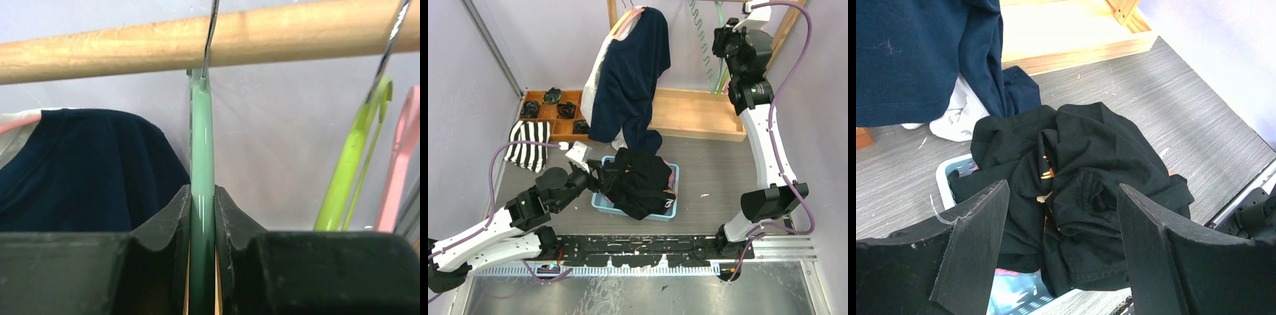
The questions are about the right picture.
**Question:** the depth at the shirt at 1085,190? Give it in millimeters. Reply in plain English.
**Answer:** I'd say 255 millimeters.

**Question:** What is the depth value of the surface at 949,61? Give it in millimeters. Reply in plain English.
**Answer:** Depth: 276 millimeters.

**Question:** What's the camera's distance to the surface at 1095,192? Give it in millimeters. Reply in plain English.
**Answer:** 253 millimeters from the camera.

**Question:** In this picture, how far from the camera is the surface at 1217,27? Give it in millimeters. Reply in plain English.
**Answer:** Looks like 656 millimeters.

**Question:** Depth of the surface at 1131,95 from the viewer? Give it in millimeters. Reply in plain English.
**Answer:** The camera is 585 millimeters from the surface at 1131,95.

